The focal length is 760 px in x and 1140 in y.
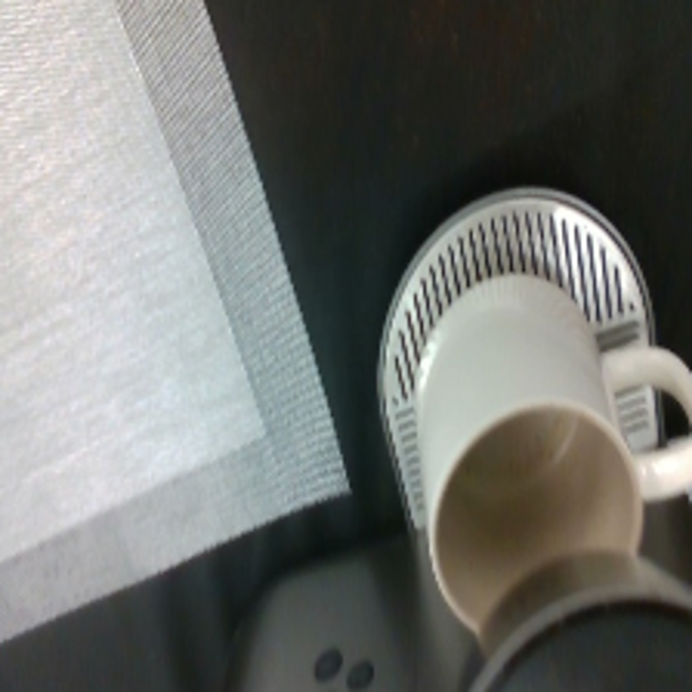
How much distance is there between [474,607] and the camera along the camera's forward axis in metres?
0.37

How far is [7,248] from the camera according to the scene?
1.408 feet

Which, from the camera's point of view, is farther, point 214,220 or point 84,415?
point 84,415

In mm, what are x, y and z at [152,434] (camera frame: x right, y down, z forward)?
(-125, 36, 467)

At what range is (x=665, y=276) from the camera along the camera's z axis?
1.382 ft

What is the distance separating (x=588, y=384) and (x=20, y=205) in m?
0.30

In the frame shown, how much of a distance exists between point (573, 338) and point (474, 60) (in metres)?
0.11

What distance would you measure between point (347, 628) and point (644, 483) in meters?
0.17

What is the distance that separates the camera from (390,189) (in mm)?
410

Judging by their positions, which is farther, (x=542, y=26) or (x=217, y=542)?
(x=217, y=542)

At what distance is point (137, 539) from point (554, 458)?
0.868 feet

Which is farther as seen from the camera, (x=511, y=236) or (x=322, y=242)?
(x=322, y=242)

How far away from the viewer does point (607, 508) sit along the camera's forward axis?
370 millimetres

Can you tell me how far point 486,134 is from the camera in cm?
39.9

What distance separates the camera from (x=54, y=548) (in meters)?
0.50

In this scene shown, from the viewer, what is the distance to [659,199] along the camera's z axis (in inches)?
16.05

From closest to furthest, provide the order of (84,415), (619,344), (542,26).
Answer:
(542,26), (619,344), (84,415)

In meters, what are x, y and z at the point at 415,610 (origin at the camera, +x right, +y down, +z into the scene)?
(0.032, 0.097, 0.419)

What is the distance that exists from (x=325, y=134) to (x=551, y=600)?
0.22 metres

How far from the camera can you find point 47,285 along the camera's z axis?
0.44 m

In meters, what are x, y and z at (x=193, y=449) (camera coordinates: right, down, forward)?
(-0.101, 0.042, 0.470)

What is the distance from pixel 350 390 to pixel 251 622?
0.12m

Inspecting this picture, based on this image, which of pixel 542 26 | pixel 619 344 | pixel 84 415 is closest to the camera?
pixel 542 26
